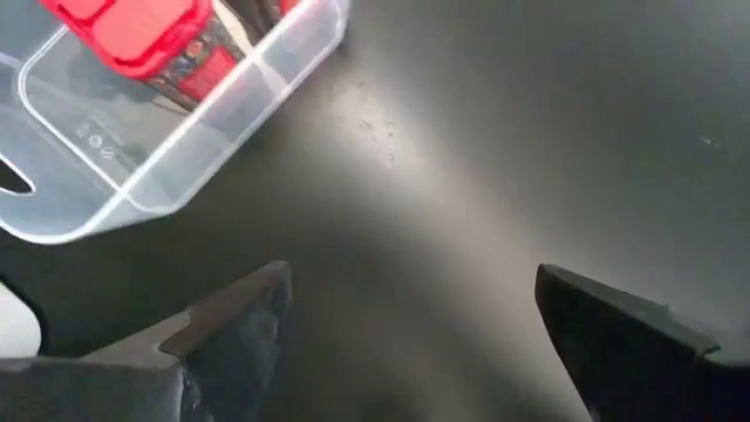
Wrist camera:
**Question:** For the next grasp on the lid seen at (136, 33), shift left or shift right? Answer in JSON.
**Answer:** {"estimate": "left"}

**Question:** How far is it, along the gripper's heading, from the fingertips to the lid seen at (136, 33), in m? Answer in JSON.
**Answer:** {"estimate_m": 0.061}

